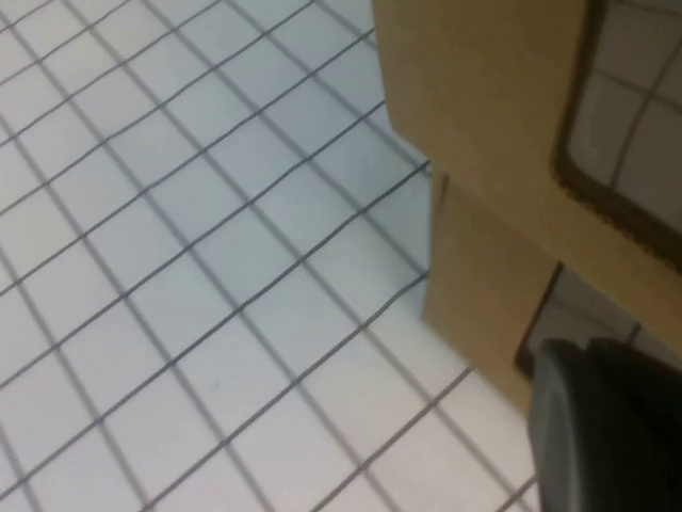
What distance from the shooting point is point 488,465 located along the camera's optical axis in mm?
275

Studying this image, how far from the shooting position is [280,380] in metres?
0.312

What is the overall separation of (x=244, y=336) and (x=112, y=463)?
0.085 meters

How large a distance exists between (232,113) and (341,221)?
0.114 m

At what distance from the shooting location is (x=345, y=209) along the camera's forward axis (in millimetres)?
355

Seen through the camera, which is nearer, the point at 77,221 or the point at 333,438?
the point at 333,438

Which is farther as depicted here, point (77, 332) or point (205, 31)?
point (205, 31)

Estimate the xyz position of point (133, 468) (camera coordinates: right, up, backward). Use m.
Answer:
(-0.093, -0.096, -0.303)

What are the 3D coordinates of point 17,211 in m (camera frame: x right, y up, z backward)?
(-0.194, 0.032, -0.401)

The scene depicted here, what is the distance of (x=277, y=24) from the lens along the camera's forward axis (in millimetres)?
442

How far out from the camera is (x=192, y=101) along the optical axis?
420mm

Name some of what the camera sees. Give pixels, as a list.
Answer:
- shoe box (480, 289)

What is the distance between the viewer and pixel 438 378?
0.299 m

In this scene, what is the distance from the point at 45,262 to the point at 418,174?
0.221m

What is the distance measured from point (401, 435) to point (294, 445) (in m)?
0.049

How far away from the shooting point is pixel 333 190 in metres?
0.363

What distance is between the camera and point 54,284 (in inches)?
14.46

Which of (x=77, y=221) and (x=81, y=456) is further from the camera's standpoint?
(x=77, y=221)
